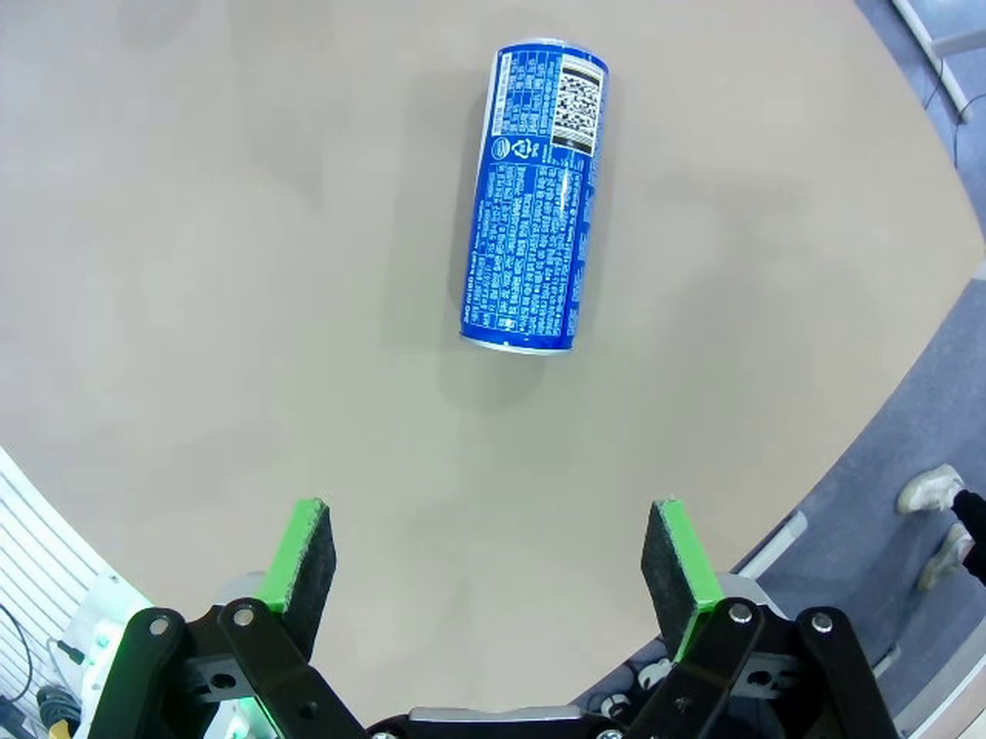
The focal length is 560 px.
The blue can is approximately 4.9 centimetres in width.
